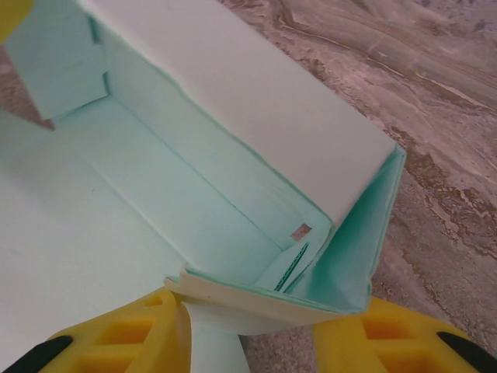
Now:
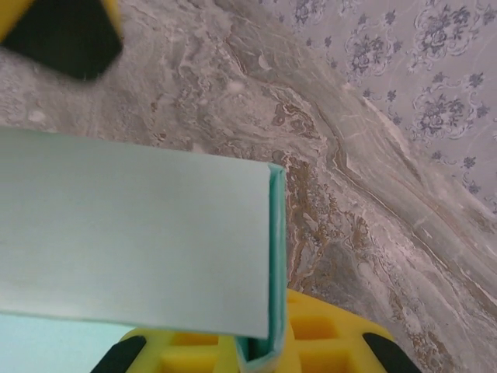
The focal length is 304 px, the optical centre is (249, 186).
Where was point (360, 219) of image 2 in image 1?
[316, 60]
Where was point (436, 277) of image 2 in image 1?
[393, 85]
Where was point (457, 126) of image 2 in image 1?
out of view
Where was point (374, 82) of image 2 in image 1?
out of view
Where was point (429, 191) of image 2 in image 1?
[378, 17]
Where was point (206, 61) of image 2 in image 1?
out of view
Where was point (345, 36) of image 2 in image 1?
out of view
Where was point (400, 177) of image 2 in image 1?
[348, 14]
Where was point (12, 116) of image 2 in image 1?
out of view
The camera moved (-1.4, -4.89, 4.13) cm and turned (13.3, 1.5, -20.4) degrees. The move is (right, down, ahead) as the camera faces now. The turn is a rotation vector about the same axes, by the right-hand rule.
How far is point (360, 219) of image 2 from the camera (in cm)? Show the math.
Same point in image 1: (316, 60)
Lens distortion: small
With the camera's turn undone = (316, 60) rotated by (-13.3, -1.5, 20.4) degrees = (330, 163)
Shift in y = 163 - 219 = -56 px
Pixels from centre = 163 - 186 = -23 px
Depth = (focal length * move down - pixels from centre * move ahead) / shift = (304 * (-4.89) - (-23) * 4.13) / (-56) = (-1486.56 - (-94.99)) / (-56) = -1391.57 / (-56) = 24.8 cm
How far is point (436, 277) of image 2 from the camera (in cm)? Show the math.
Same point in image 1: (393, 85)
Lens distortion: small
With the camera's turn undone = (393, 85) rotated by (-13.3, -1.5, 20.4) degrees = (392, 210)
Shift in y = 210 - 277 = -67 px
Pixels from centre = 210 - 186 = 24 px
Depth = (focal length * move down - pixels from centre * move ahead) / shift = (304 * (-4.89) - 24 * 4.13) / (-67) = (-1486.56 - 99.12) / (-67) = -1585.68 / (-67) = 23.7 cm
